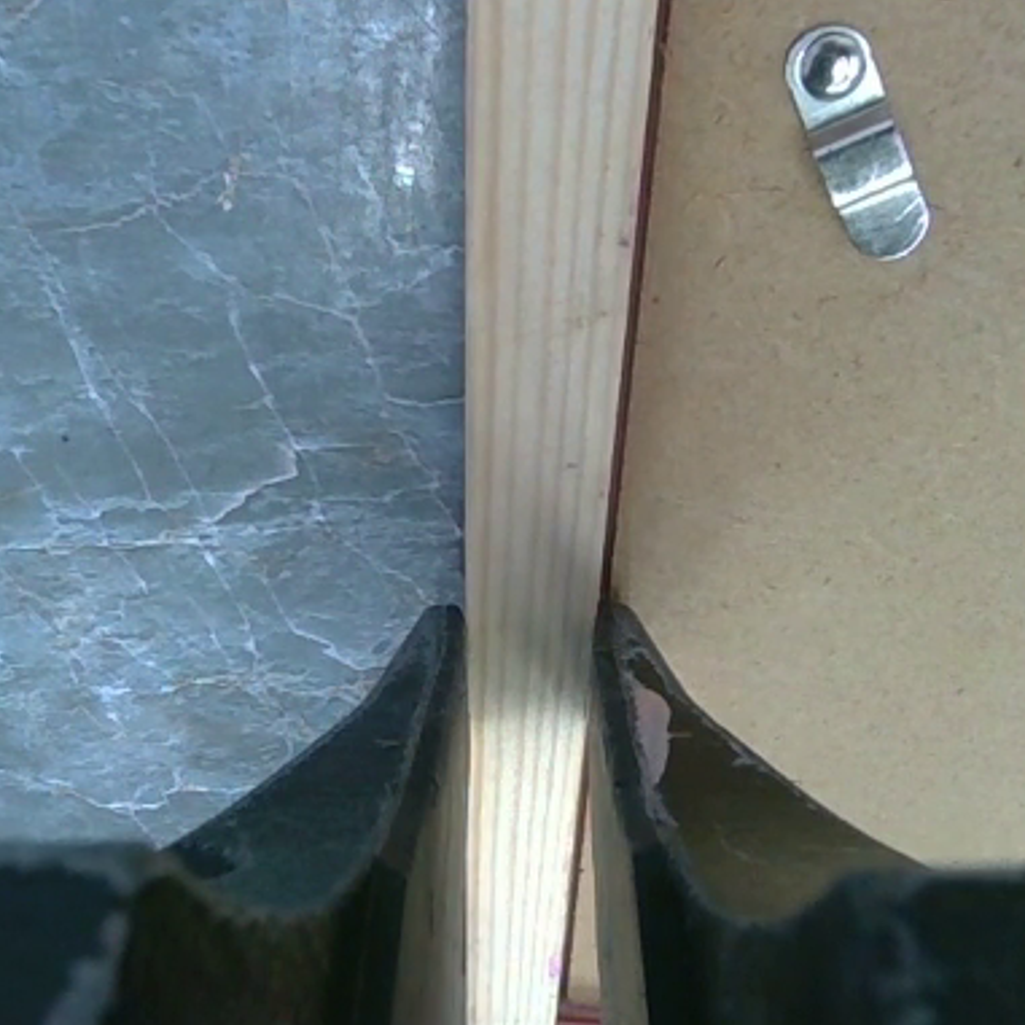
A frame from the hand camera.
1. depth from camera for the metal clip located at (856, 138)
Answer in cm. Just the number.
11.7
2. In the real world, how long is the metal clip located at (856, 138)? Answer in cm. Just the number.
2.6
